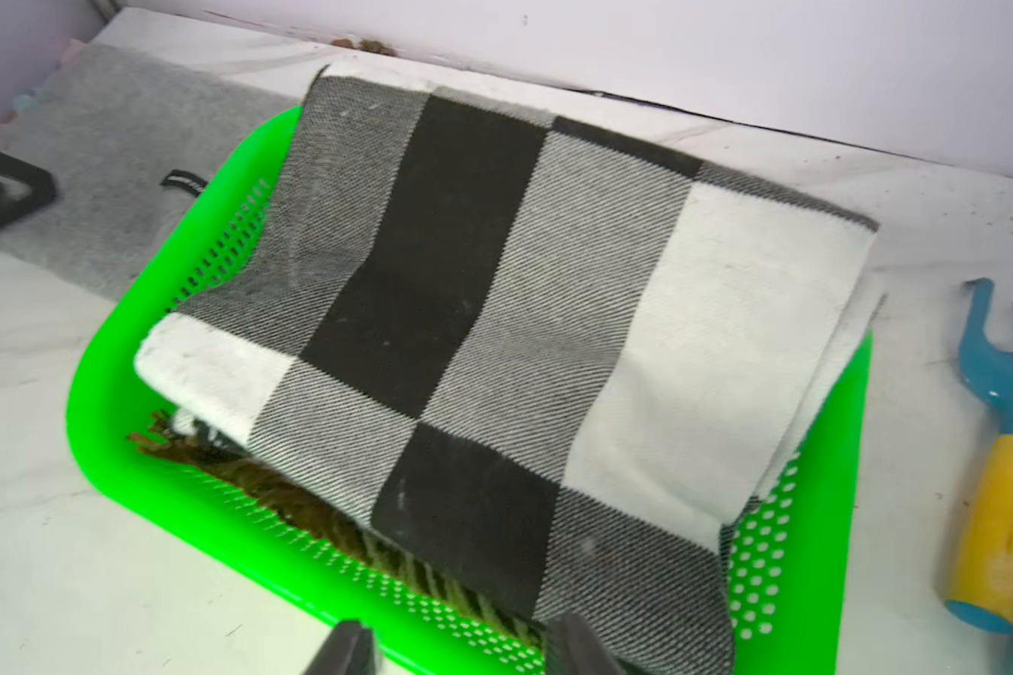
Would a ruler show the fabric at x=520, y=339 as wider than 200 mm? Yep.
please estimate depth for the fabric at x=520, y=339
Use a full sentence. The camera is separated from the fabric at x=520, y=339 by 269 mm.
